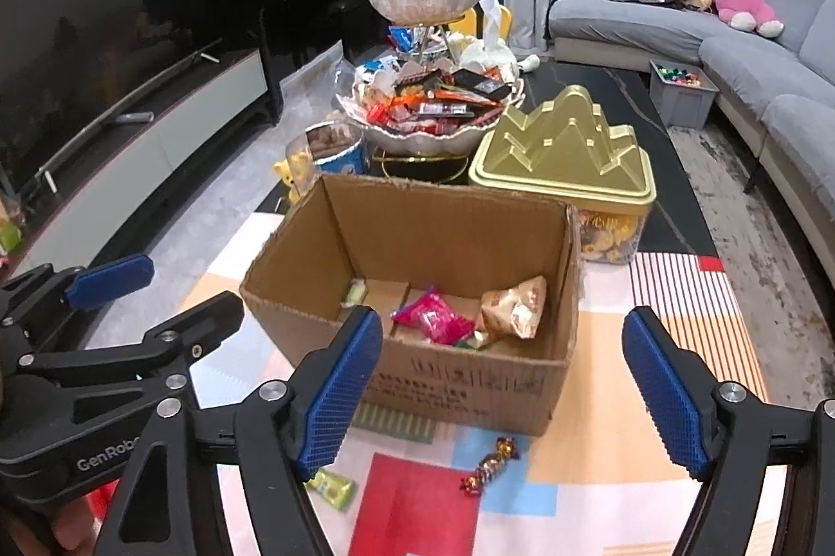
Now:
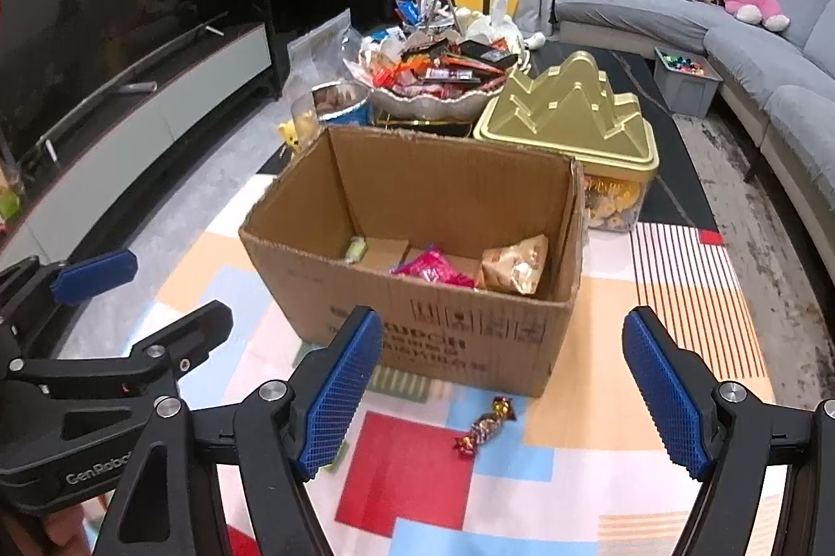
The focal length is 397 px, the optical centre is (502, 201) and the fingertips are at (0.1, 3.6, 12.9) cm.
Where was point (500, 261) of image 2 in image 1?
[499, 306]
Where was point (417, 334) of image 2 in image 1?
[419, 385]
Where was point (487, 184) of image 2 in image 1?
[484, 229]
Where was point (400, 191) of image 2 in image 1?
[397, 237]
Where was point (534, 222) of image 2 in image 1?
[532, 264]
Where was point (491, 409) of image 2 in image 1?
[495, 449]
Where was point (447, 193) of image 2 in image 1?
[444, 239]
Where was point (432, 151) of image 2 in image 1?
[427, 199]
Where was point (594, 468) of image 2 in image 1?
[597, 501]
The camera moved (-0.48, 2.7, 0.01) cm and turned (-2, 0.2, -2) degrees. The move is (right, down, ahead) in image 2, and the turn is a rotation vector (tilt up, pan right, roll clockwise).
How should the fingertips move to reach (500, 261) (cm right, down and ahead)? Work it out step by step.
Match in image 1: (499, 306)
Lens distortion: small
With the camera's turn undone = (499, 306) rotated by (2, -0.2, 2) degrees = (494, 291)
Shift in y = 291 - 261 = 30 px
Pixels from centre = 291 - 201 = 90 px
Depth = (focal length * move down - pixels from centre * move ahead) / shift = (397 * 2.7 - 90 * 0.01) / 30 = (1071.9 - 0.9) / 30 = 1071 / 30 = 35.7 cm
Right of the camera = (x - centre x) * depth / focal length = (500 - 502) * 35.7 / 397 = -0.2 cm
Down from the camera = (y - centre y) * depth / focal length = (261 - 201) * 35.7 / 397 = 5.4 cm
Offset = (right, down, depth) - fingertips = (-0.2, 5.4, 35.7) - (0.1, 3.6, 12.9) = (-0.3, 1.8, 22.8) cm
Would closing now pinch that exact spot? no
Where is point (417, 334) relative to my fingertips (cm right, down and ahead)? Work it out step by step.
Match in image 1: (419, 385)
Lens distortion: too large to triangulate
Estimated depth ≈ 25.9 cm
Right of the camera ≈ -5.9 cm
Down from the camera ≈ 9.2 cm
Offset = (right, down, depth) - fingertips = (-5.9, 9.2, 25.9) - (0.1, 3.6, 12.9) = (-6.0, 5.6, 13.0) cm
Would closing now pinch that exact spot? no
